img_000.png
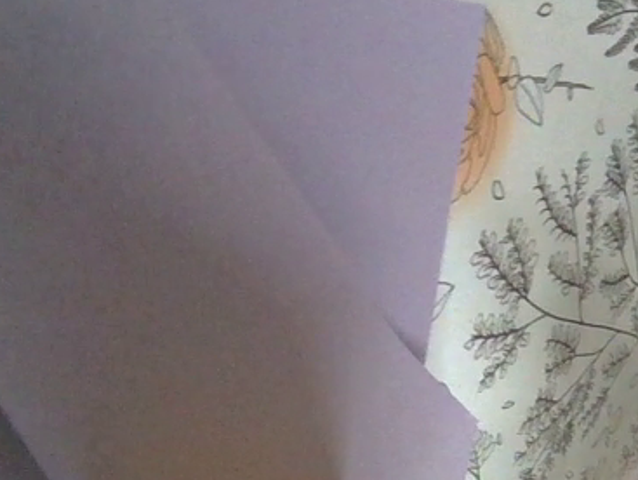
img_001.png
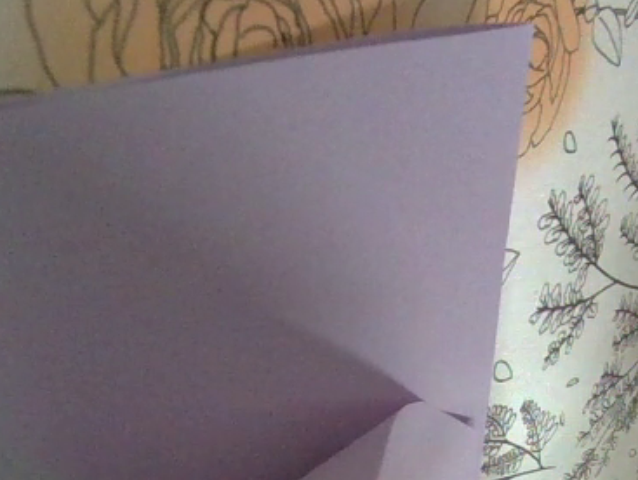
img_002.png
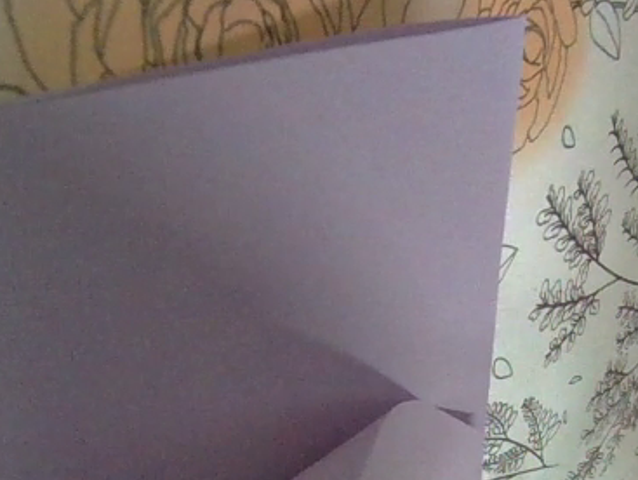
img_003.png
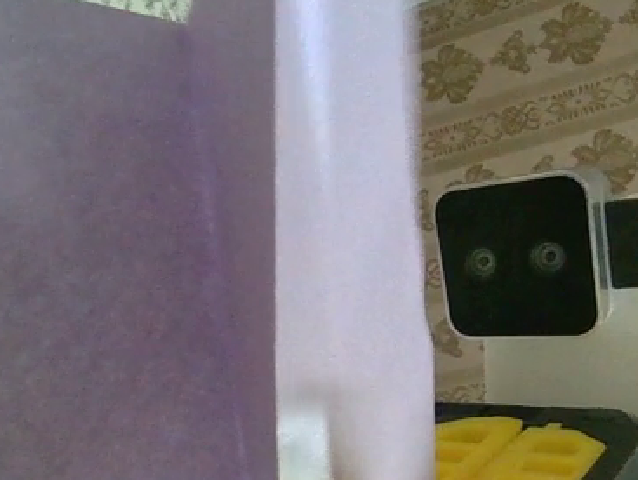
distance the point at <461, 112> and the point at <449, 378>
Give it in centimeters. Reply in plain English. Straight-line distance, the point at <461, 112> to the point at <449, 378>: 28.9 cm.
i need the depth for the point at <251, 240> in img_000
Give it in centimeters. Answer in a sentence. Measured from the camera, the point at <251, 240> in img_000 is 7.8 cm away.
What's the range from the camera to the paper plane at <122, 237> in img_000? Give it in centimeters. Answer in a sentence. The range from the camera to the paper plane at <122, 237> in img_000 is 6.8 cm.
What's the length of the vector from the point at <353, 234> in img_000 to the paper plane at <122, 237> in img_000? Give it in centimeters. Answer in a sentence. Taking depth into account, the point at <353, 234> in img_000 and the paper plane at <122, 237> in img_000 are 3.4 cm apart.
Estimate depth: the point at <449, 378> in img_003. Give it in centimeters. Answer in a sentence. From the look of it, the point at <449, 378> in img_003 is 70.7 cm from the camera.
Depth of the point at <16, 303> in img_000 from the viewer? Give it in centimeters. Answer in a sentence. The image puts the point at <16, 303> in img_000 at a depth of 6.2 cm.
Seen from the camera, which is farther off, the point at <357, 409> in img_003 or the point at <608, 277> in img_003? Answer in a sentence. Given the point at <357, 409> in img_003 and the point at <608, 277> in img_003, the farther one from the lens is the point at <608, 277> in img_003.
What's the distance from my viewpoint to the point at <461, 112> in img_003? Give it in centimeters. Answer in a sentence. Along the camera's viewing axis, the point at <461, 112> in img_003 is 75.1 cm out.
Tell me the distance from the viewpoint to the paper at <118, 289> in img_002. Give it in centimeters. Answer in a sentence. Relative to the camera, the paper at <118, 289> in img_002 sits at a depth of 5.6 cm.
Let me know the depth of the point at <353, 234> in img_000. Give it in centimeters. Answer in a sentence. Seen from the camera, the point at <353, 234> in img_000 lies at a depth of 9.3 cm.
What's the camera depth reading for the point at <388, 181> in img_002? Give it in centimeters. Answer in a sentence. Along the camera's viewing axis, the point at <388, 181> in img_002 is 7.4 cm out.
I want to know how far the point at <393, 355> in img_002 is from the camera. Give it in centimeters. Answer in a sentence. Looking through the camera, the point at <393, 355> in img_002 is about 8.4 cm away.
